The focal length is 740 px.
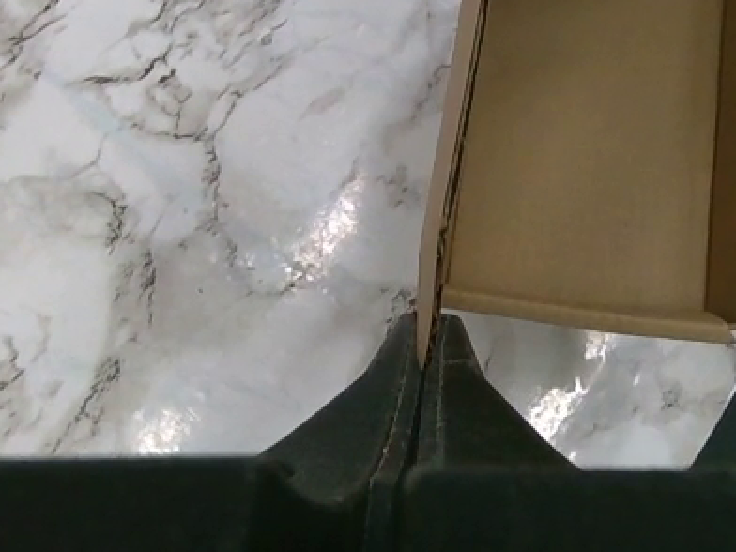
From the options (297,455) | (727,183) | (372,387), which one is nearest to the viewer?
(297,455)

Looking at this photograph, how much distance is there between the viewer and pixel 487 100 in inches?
8.72

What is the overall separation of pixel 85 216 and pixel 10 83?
0.175ft

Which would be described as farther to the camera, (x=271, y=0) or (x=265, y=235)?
(x=271, y=0)

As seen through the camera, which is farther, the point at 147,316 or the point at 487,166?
the point at 147,316

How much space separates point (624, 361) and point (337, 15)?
165mm

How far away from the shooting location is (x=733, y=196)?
198 mm

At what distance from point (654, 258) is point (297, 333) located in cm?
11.5

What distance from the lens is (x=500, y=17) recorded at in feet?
0.73

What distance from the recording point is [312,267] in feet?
0.82

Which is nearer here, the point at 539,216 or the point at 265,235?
the point at 539,216

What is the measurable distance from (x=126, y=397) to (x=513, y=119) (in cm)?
14.5

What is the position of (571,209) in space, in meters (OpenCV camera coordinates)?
(0.061, -0.020, 0.214)

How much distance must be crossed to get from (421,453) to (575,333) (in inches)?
7.36

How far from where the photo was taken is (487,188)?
0.22m

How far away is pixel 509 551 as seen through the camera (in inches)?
1.22

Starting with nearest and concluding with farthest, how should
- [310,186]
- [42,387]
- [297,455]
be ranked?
[297,455] → [42,387] → [310,186]

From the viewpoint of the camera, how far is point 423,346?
0.403ft

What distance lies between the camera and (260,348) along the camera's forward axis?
244 mm

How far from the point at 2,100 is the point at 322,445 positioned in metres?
0.22

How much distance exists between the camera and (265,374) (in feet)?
0.79

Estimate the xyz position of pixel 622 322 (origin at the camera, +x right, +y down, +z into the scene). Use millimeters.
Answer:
(67, 12, 188)

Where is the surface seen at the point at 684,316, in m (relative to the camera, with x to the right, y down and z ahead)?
(0.088, 0.011, 0.196)
